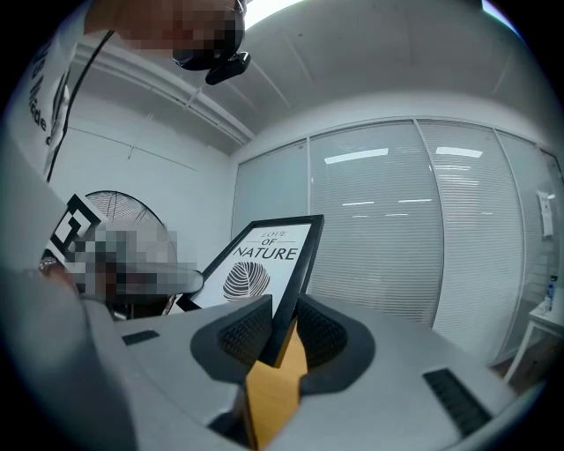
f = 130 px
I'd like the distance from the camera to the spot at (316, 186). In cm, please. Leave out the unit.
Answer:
121.4
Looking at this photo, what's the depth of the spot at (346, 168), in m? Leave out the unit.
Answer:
1.080
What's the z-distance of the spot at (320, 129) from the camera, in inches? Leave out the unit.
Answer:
49.4
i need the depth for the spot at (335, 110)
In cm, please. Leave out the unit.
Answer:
118.6
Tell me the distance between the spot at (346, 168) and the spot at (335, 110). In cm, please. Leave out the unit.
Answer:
82.3
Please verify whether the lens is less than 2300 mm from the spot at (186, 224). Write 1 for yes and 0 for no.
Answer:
1
